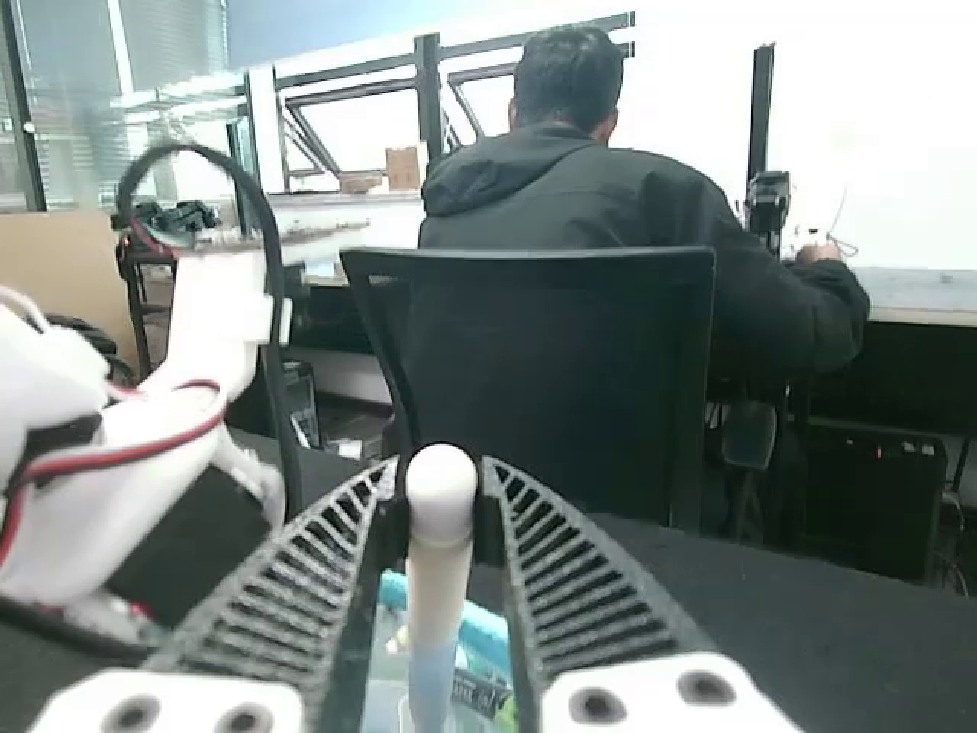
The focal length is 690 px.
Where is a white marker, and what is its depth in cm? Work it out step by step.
Position in the image: (440, 536)
Opposite edges: (409, 588), (466, 588)
Span in the image = 466 - 409 = 57 px
Actual span ~ 1.1 cm
Depth = focal length * actual span / span in the image = 690 * 1.1 / 57 = 13.3 cm
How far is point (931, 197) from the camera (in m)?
1.647
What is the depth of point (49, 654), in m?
0.376
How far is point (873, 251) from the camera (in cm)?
173.1
